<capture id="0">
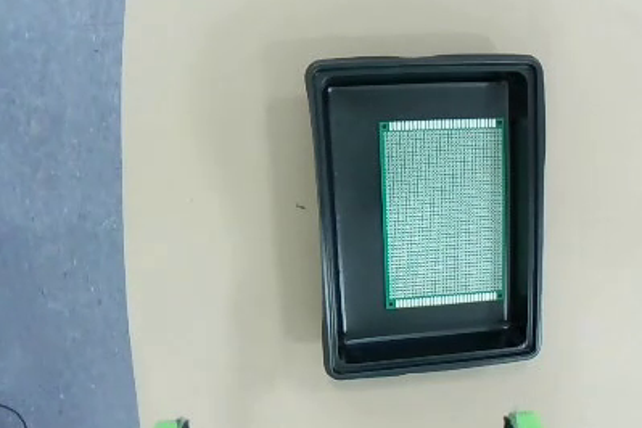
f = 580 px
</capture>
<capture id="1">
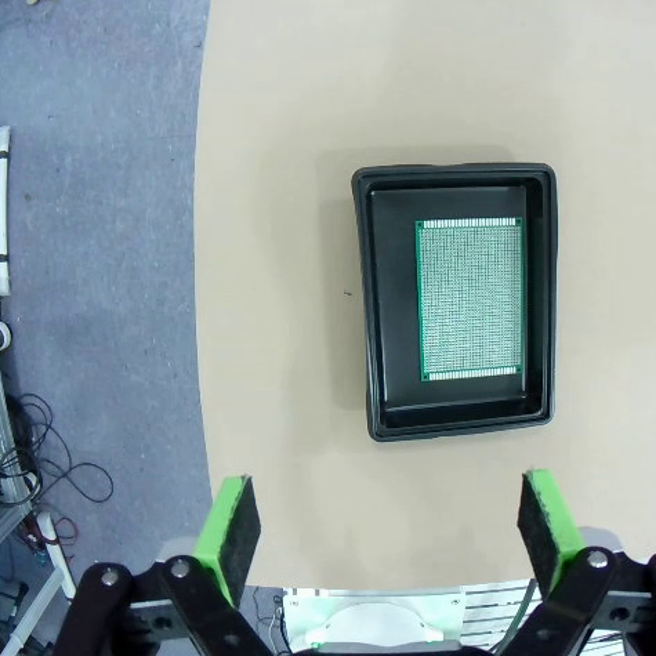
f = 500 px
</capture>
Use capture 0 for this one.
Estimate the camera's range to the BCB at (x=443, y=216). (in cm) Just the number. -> 36.0
